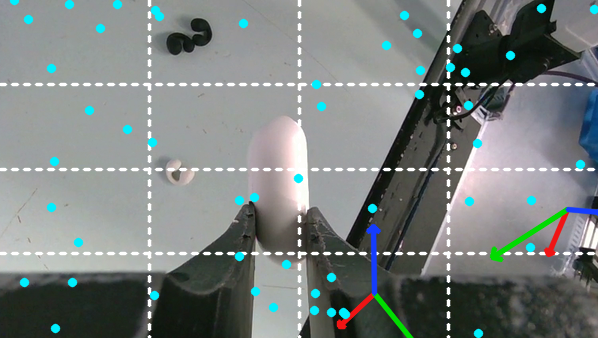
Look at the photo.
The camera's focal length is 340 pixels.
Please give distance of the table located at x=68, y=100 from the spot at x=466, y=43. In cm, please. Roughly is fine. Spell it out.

Fifty-four centimetres

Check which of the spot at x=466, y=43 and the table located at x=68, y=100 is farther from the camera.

The spot at x=466, y=43

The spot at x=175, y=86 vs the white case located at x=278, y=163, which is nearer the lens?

The white case located at x=278, y=163

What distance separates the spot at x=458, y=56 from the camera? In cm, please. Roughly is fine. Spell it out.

Fifty-three centimetres

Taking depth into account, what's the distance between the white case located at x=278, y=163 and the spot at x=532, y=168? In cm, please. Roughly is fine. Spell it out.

Sixty-six centimetres

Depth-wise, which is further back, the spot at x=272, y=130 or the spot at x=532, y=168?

The spot at x=532, y=168

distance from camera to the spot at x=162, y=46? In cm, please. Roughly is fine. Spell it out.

Thirty-three centimetres

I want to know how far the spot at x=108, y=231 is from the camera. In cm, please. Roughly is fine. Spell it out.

Thirty-one centimetres

